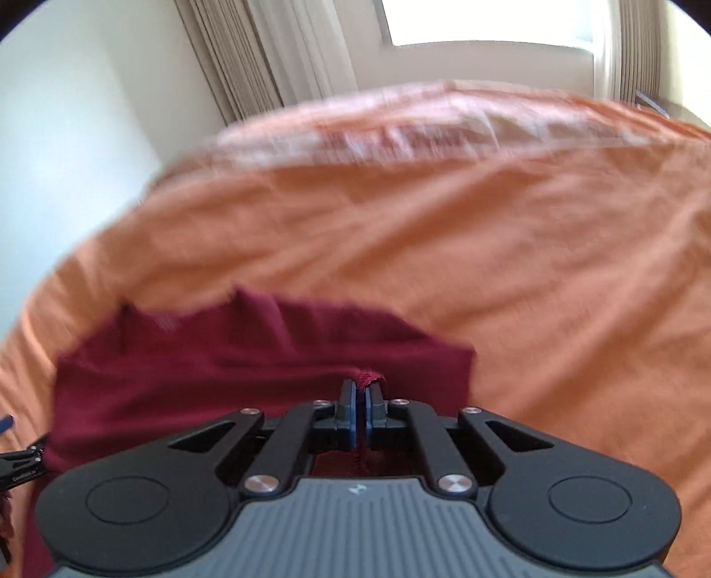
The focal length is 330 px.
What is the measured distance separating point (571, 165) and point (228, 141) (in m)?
0.516

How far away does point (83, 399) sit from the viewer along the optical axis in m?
0.258

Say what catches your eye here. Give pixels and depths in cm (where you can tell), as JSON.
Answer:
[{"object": "orange bed cover", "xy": [510, 248], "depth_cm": 25.4}, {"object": "bright window", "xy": [489, 22]}]

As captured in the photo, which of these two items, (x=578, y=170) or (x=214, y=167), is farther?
(x=214, y=167)

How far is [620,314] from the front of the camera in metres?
0.187

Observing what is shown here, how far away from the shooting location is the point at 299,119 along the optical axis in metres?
1.013

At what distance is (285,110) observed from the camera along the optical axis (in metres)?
2.126

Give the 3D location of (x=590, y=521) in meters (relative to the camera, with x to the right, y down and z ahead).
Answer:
(0.041, 0.038, 0.039)

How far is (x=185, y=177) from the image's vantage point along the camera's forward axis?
0.435 m

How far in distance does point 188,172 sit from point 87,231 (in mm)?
1501

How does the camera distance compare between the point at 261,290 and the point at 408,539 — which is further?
the point at 261,290

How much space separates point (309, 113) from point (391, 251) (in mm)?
1034

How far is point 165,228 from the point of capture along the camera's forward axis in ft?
1.120

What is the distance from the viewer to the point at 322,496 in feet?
0.175

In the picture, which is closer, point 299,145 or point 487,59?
point 299,145

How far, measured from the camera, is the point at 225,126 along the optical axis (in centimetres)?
224.3

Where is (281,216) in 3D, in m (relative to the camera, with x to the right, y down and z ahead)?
(-0.084, -0.101, 0.338)

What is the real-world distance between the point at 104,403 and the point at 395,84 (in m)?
2.389
